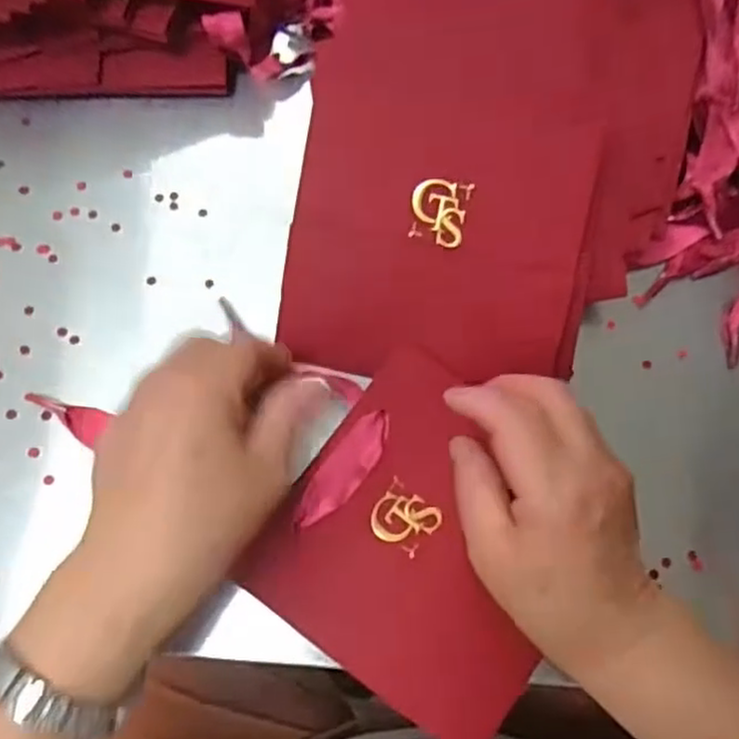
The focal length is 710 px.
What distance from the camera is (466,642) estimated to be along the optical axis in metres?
0.327

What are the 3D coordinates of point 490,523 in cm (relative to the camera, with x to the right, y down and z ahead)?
(5.2, 6.6, 30.1)

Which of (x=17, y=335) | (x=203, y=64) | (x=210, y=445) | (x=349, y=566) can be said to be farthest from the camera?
(x=203, y=64)

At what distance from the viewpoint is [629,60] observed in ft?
1.161

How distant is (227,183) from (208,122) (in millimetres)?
41

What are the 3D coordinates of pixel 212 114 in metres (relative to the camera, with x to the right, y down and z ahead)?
(-0.091, -0.148, 0.414)

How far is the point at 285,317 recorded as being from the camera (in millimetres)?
357

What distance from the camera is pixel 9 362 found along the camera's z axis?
1.208 ft

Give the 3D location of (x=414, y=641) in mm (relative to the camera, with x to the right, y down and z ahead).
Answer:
(21, 126, 329)

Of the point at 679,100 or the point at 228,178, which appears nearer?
the point at 679,100

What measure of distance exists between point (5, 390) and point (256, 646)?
194 mm

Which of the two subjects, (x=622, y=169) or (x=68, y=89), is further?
(x=68, y=89)

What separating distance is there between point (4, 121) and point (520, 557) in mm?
369

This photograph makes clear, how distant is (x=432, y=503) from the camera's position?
34.1 centimetres

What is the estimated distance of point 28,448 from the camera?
1.166ft

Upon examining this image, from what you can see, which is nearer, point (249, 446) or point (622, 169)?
point (249, 446)

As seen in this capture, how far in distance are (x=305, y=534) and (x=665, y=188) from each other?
0.845ft

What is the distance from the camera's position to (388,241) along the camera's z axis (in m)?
0.349

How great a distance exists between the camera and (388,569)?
1.103 feet

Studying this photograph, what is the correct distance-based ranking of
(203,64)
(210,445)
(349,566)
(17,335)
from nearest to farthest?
(210,445) < (349,566) < (17,335) < (203,64)

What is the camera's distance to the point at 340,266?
0.351 m

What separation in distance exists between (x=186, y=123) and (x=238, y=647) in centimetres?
30.0

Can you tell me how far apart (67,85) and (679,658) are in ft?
1.400
